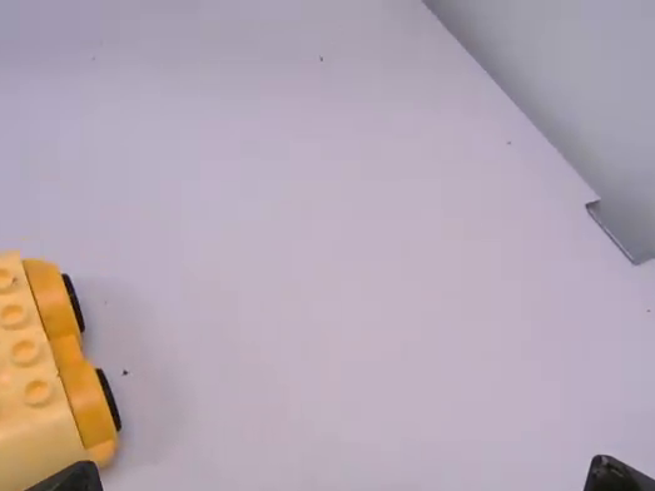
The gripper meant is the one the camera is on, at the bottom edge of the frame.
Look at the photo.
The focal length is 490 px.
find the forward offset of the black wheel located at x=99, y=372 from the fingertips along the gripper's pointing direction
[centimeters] 8.7
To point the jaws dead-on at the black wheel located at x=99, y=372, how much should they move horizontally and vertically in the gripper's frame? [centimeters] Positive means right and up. (-9.4, -3.2)
